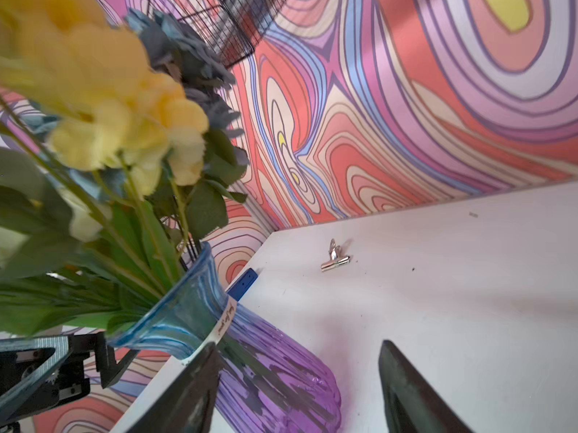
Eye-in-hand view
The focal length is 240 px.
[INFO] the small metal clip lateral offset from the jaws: right: 66 mm
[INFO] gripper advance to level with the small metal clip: 323 mm
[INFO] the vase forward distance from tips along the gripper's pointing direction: 64 mm
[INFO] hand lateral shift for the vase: left: 22 mm
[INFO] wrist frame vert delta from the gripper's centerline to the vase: down: 132 mm
